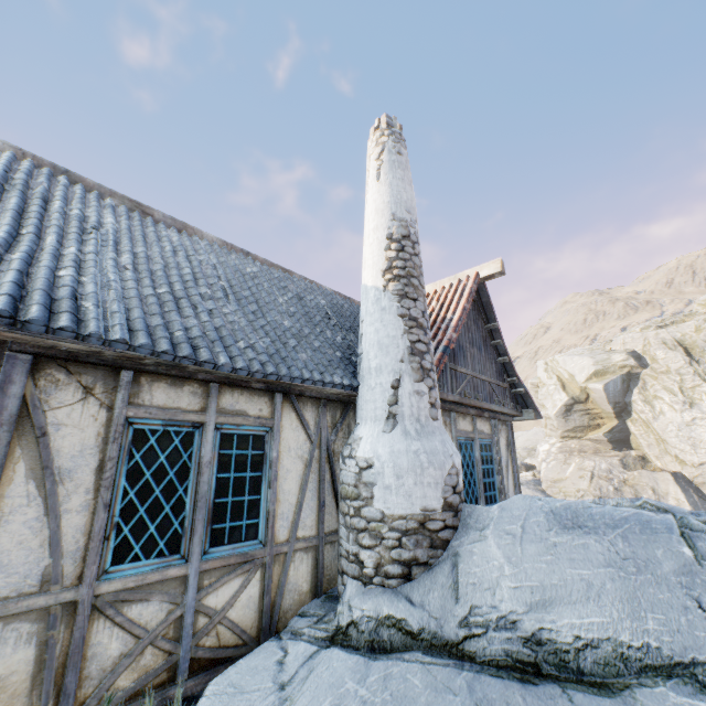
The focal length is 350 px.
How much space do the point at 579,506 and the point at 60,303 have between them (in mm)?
5464

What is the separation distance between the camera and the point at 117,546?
3.06m

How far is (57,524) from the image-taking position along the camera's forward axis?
9.19 feet

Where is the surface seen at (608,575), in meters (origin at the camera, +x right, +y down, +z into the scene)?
(2.36, 2.05, 3.26)

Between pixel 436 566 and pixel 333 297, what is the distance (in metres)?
5.93

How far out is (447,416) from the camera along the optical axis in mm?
6367

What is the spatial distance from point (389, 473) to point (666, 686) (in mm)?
2607

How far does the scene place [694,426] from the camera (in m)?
25.3

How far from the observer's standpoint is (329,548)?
4.69 m

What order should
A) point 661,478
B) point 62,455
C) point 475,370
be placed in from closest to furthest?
point 62,455, point 475,370, point 661,478

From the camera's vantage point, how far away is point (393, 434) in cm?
447

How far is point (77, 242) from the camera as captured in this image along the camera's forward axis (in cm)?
388

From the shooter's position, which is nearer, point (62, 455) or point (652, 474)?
point (62, 455)

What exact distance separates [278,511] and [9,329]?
3.12 m

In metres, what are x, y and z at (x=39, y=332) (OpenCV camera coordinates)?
(-2.40, -0.16, 2.70)

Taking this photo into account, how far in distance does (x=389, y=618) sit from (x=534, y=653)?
4.23 ft

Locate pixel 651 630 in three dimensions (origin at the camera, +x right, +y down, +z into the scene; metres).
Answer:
(2.39, 2.22, 2.82)

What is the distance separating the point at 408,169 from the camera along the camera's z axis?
6.15 metres

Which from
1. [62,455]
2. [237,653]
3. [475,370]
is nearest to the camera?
[62,455]

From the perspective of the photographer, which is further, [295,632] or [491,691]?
[295,632]

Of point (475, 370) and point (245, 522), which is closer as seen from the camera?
point (245, 522)

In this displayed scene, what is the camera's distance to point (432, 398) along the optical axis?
15.9ft

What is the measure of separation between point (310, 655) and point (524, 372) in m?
80.5
